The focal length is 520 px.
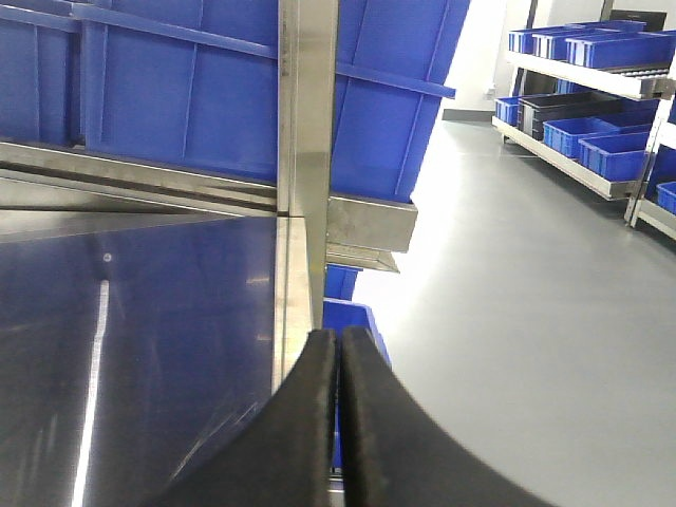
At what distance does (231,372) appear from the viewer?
1.215 ft

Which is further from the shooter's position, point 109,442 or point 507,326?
point 507,326

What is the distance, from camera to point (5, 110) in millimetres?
667

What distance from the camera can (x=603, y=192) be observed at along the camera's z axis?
9.742ft

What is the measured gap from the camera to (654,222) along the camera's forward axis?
9.056ft

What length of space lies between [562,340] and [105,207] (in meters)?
1.654

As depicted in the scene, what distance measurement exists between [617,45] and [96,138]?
332.9 centimetres

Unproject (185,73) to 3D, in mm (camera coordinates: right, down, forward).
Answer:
(-190, -200, 649)

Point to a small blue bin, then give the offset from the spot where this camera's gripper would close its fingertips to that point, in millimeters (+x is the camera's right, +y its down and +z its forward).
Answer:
(354, 317), offset (36, 166, 1120)

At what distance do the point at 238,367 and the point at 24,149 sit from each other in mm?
454

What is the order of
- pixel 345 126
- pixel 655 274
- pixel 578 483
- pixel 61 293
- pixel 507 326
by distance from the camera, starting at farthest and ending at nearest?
pixel 655 274 > pixel 507 326 > pixel 578 483 > pixel 345 126 > pixel 61 293

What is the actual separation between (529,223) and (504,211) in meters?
0.185

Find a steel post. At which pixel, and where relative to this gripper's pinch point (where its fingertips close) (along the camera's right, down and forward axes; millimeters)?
[306, 158], offset (-39, -121, 506)

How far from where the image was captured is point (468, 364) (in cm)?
167.5

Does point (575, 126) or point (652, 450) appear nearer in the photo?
point (652, 450)

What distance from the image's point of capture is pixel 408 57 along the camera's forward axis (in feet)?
2.249

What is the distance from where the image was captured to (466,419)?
1448 millimetres

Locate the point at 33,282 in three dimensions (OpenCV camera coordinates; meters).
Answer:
(-0.270, 0.042, 0.465)

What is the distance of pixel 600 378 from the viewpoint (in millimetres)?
1660
